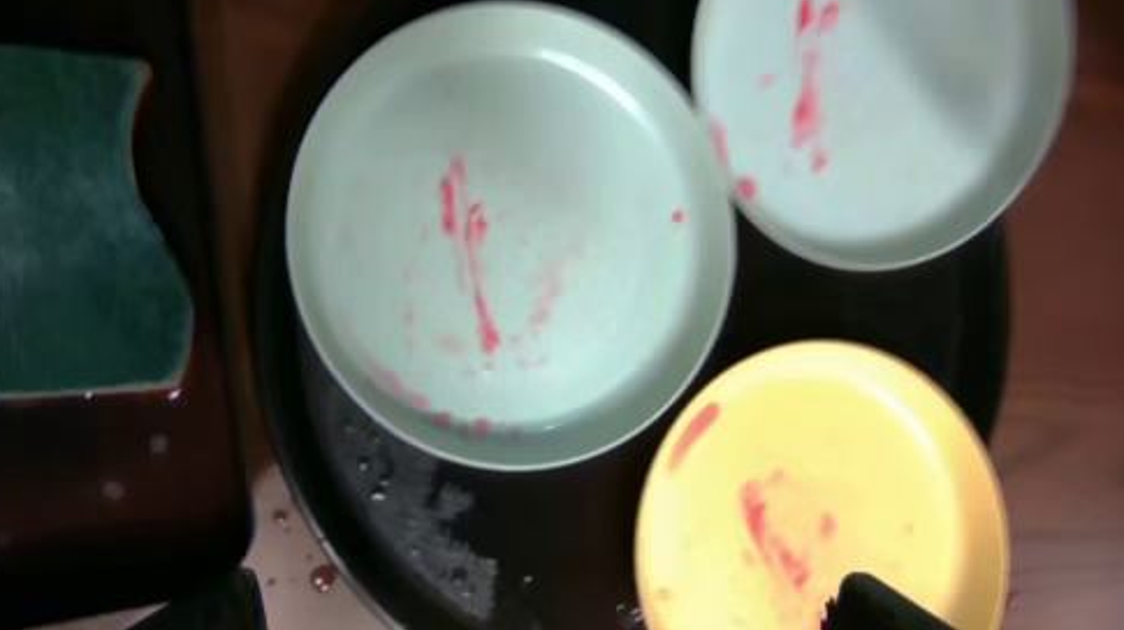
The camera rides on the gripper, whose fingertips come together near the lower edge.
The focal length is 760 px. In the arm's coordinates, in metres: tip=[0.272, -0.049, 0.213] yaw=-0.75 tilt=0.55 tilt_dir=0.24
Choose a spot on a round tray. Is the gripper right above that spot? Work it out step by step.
Round tray: at (418, 540)
Where the gripper would land: (370, 424)
Gap right in the picture: about 0.019 m
Gap up in the picture: about -0.049 m
Picture right, in the arm's axes = (cos(yaw), sin(yaw)) = (cos(-0.75), sin(-0.75)) = (0.732, -0.682)
Picture up, in the arm's axes = (-sin(yaw), cos(yaw)) = (0.682, 0.732)
Move = gap right * picture right + gap up * picture up = 0.019 * (0.732, -0.682) + (-0.049) * (0.682, 0.732) = (-0.020, -0.049) m
New position = tip + move = (0.272, -0.049) + (-0.020, -0.049) = (0.252, -0.098) m
Length of the move = sqrt((-0.020)^2 + (-0.049)^2) = 0.053 m
Lined up (within 0.02 m)? 0.053 >= 0.02, so no
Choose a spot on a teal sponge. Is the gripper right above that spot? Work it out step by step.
Teal sponge: at (45, 218)
Where the gripper would land: (370, 424)
Gap right in the picture: about -0.108 m
Gap up in the picture: about 0.073 m
Picture right, in the arm's axes = (cos(yaw), sin(yaw)) = (cos(-0.75), sin(-0.75)) = (0.732, -0.682)
Picture up, in the arm's axes = (-sin(yaw), cos(yaw)) = (0.682, 0.732)
Move = gap right * picture right + gap up * picture up = -0.108 * (0.732, -0.682) + 0.073 * (0.682, 0.732) = (-0.029, 0.127) m
New position = tip + move = (0.272, -0.049) + (-0.029, 0.127) = (0.243, 0.078) m
Length of the move = sqrt((-0.029)^2 + 0.127^2) = 0.130 m
Lined up (within 0.02 m)? 0.130 >= 0.02, so no
